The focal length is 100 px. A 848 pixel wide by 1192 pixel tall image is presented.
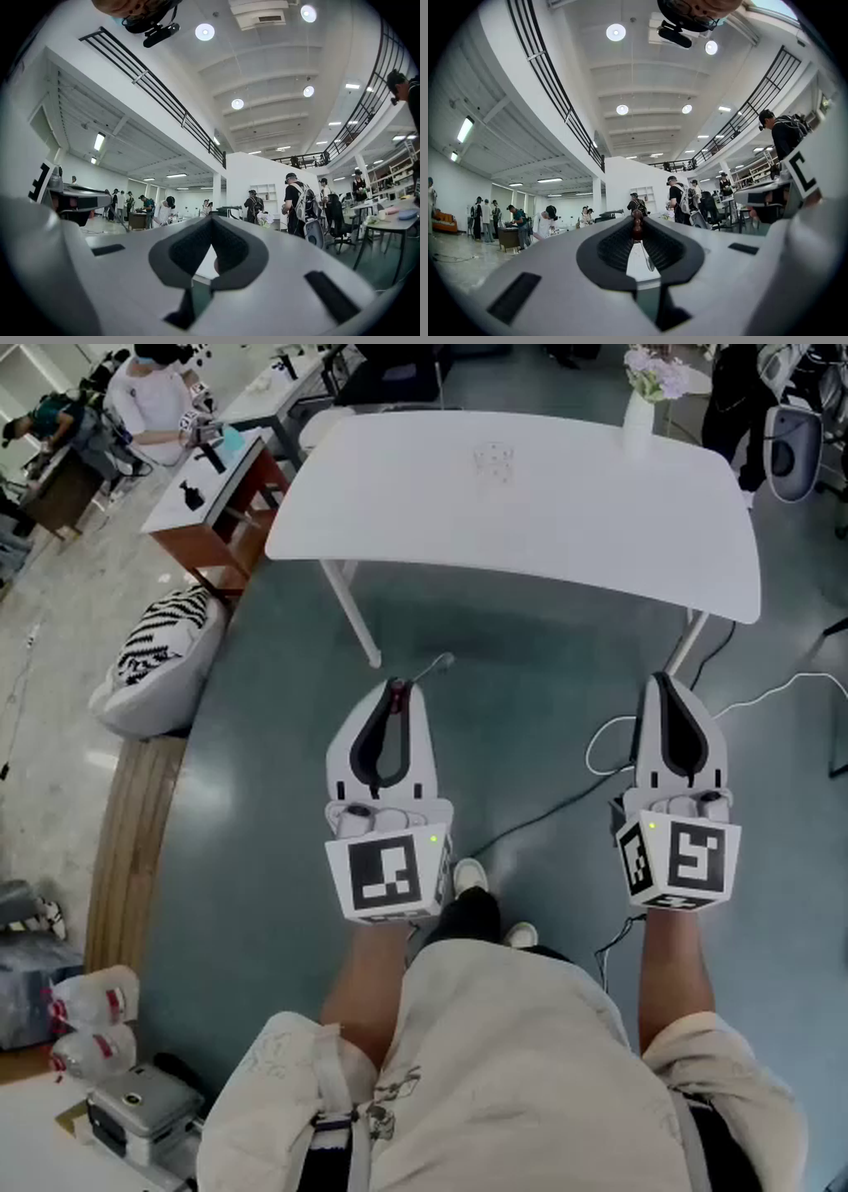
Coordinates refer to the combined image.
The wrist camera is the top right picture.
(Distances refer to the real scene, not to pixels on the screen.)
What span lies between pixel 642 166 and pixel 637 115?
3.567 meters

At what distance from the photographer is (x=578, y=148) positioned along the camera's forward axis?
2.522 meters

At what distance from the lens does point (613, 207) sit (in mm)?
4196

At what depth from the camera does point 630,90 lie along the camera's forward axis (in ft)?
14.035

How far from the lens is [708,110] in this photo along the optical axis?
4688 millimetres

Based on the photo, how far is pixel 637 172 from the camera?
4790mm

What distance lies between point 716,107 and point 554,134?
7.116 metres

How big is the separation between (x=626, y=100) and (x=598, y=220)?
586.2cm

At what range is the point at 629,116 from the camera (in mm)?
6122

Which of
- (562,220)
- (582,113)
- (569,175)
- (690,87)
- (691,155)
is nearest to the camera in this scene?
(582,113)

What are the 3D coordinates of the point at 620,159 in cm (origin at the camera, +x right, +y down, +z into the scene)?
(-82.7, -43.8, 507.2)

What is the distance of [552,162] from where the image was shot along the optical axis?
2317 millimetres

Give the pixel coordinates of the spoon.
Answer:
[650,263]

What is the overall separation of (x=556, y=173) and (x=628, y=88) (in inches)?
205.32

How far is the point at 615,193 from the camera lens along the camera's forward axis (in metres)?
4.424

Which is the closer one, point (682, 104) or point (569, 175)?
point (569, 175)

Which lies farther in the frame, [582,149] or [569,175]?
[569,175]

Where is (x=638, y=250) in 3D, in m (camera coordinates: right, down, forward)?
(0.004, 0.773, 0.768)
